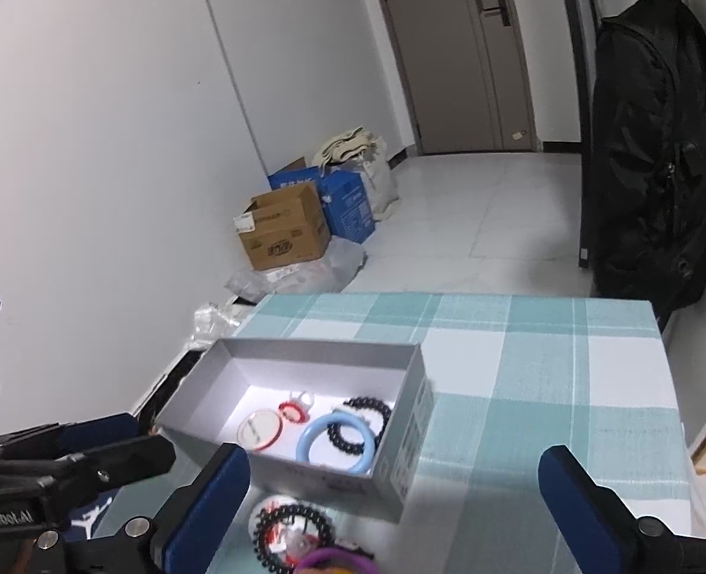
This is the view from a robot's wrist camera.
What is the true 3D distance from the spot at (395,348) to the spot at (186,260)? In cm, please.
105.2

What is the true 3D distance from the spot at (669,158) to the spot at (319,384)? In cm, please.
42.3

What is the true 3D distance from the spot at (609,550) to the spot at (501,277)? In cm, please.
110.6

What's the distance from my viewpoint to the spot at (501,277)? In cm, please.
107.3

